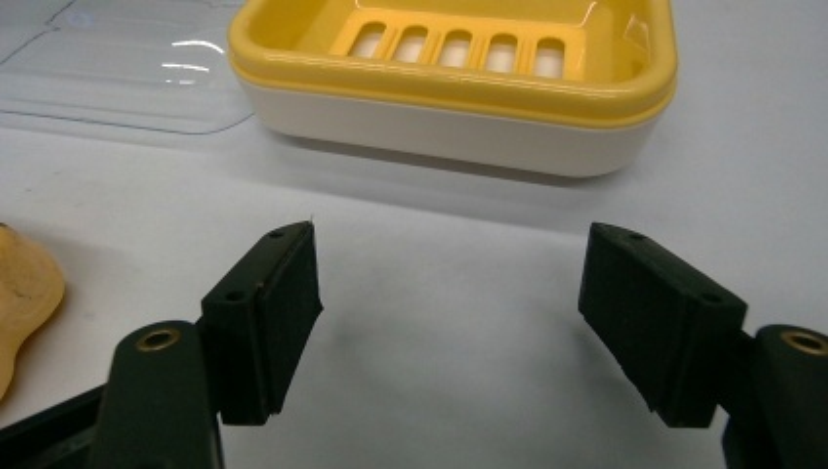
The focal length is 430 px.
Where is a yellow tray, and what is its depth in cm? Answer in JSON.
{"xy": [567, 63], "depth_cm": 15.3}
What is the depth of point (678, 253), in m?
0.120
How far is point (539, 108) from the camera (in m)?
0.107
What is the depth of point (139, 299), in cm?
12.1
